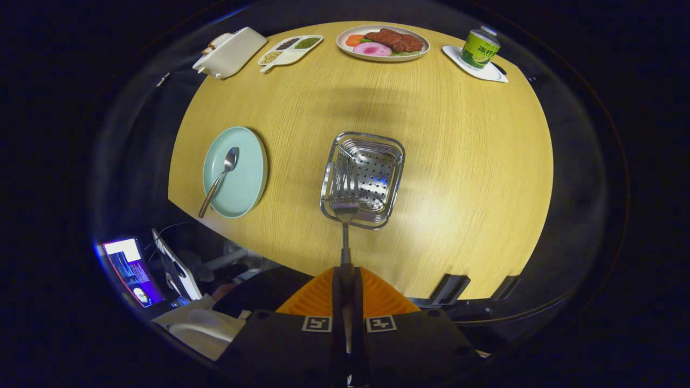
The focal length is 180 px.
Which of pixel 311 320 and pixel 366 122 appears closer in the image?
pixel 311 320

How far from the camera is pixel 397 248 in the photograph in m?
0.292

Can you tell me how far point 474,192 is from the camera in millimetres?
256

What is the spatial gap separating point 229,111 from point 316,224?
0.403 meters

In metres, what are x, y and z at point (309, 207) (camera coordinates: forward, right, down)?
(0.311, -0.072, 0.014)

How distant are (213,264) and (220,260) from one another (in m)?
0.102

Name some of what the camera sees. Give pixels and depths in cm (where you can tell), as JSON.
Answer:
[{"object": "wire holder", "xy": [362, 179]}, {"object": "spoon", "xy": [218, 180], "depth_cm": 32.1}, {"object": "fork", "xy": [345, 207]}]

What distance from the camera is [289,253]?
0.332 m

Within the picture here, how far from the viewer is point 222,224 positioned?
1.179ft

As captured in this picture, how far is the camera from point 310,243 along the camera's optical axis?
32.1 cm

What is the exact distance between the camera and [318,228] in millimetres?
314

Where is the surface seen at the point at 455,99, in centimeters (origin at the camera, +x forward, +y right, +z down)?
(23.6, 20.2, -22.2)

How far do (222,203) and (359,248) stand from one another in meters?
0.331

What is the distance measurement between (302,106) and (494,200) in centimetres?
42.0

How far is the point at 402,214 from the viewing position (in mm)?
283

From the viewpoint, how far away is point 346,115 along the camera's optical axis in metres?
0.278

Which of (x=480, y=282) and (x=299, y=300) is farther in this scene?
(x=480, y=282)

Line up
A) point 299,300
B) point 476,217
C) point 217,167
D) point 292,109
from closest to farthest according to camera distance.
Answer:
point 299,300 < point 476,217 < point 292,109 < point 217,167
